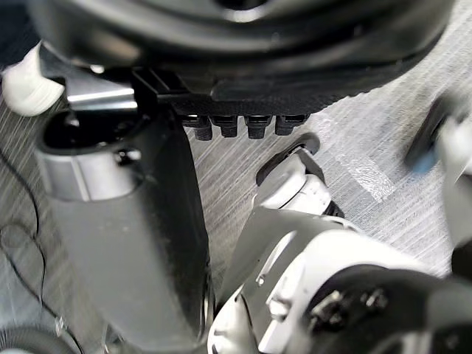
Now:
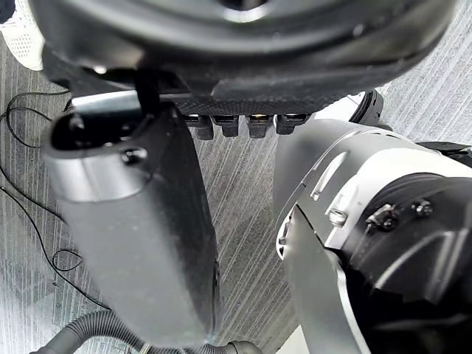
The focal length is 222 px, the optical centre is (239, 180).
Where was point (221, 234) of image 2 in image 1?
hidden
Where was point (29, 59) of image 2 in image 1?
hidden
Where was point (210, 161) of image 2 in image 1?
hidden
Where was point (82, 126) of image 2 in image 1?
on the gripper
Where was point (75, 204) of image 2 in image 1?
on the gripper
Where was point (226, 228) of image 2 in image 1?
hidden
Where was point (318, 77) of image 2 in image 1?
on the gripper
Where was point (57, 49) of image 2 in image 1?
on the gripper
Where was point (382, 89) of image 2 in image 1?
[376, 195]
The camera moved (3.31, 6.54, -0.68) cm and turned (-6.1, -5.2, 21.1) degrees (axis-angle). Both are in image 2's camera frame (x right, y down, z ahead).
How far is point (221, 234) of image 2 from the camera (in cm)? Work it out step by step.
Same point in image 1: hidden, so can't triangulate
Depth ≈ 76.0 cm
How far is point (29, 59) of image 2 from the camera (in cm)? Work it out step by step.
Same point in image 1: hidden, so can't triangulate
Depth ≈ 57.5 cm
